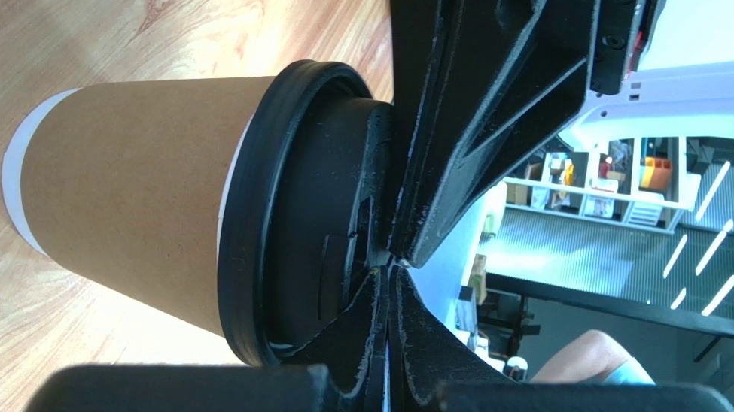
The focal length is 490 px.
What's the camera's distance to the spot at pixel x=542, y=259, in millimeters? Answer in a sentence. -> The distance from the camera to the spot at pixel x=542, y=259 is 4381 millimeters.
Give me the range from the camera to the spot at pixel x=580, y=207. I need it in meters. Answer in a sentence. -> In camera coordinates, the spot at pixel x=580, y=207 has a depth of 4.270 meters.
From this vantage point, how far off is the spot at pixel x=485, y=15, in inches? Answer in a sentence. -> The spot at pixel x=485, y=15 sits 4.3 inches from the camera.
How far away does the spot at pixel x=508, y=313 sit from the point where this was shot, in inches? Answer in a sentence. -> In this image, the depth of the spot at pixel x=508, y=313 is roughly 171.6 inches.
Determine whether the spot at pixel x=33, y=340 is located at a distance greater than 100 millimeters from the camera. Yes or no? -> Yes.
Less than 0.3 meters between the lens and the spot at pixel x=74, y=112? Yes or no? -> Yes.
